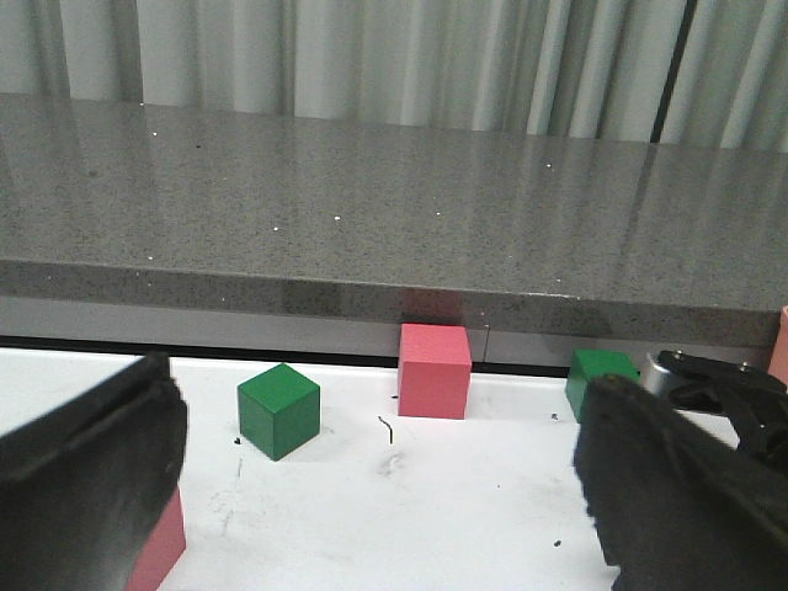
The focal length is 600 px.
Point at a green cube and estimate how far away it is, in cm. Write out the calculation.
Location: (280, 410)
Edges: (240, 433), (317, 385)
Size in pixels = sqrt((317 - 240)^2 + (433 - 385)^2) = 91 px
Actual size ≈ 7.7 cm
Distance = focal length * actual size / size in pixels = 600 * 7.7 / 91 = 50.8 cm
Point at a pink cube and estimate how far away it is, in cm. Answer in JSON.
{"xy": [434, 371], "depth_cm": 51.3}
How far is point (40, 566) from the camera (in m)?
0.067
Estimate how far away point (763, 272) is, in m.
0.639
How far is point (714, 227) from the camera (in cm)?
75.3
